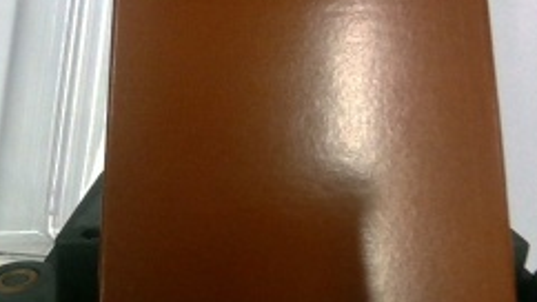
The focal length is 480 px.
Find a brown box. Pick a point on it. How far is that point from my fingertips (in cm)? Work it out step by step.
Where the fingertips would meet: pixel (265, 212), depth ≈ 11.4 cm
Brown box: pixel (302, 180), depth ≈ 7.0 cm
Forward = object depth − fingertip depth = 7.0 − 11.4 = -4.4 cm
Right of the fingertips ≈ 0.2 cm
Down from the fingertips ≈ -0.7 cm
Distance = √(forward² + right² + down²) = √((-4.4)² + 0.2² + (-0.7)²) = 4.5 cm
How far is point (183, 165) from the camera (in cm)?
7.1
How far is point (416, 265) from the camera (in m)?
0.069
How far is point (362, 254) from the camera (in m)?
0.069
